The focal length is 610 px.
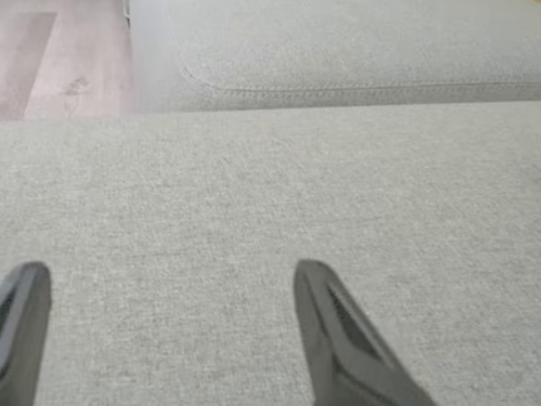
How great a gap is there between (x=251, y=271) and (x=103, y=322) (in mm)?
65

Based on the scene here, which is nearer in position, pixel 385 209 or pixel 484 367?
pixel 484 367

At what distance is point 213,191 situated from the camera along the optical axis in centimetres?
30.9

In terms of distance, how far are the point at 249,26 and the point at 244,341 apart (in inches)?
21.54

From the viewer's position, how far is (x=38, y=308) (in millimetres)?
89

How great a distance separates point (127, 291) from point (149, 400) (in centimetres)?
5.5

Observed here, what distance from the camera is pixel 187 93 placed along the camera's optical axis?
62.7cm

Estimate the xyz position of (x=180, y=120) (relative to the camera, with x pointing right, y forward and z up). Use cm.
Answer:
(-6.0, 40.5, 5.4)

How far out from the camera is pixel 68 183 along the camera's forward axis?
12.19 inches

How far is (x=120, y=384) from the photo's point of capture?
195mm

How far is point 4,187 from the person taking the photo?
302mm

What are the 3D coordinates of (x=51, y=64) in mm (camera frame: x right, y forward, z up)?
(-624, 1697, 399)

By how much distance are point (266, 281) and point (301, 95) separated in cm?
38.7

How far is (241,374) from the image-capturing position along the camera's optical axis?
204 millimetres

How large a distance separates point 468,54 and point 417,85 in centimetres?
8.1

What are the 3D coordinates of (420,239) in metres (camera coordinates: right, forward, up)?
(0.064, 0.279, -0.016)

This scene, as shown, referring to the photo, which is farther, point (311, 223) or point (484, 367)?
point (311, 223)

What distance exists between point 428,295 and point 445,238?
0.043 m

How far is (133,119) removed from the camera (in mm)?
412

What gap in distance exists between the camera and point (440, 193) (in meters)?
0.318
